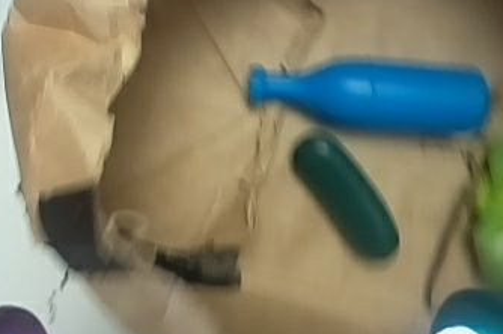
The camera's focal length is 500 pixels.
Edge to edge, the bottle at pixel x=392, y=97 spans 3 centimeters.
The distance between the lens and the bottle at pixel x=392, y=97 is 22 centimeters.
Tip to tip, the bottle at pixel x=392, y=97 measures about 11 centimeters.
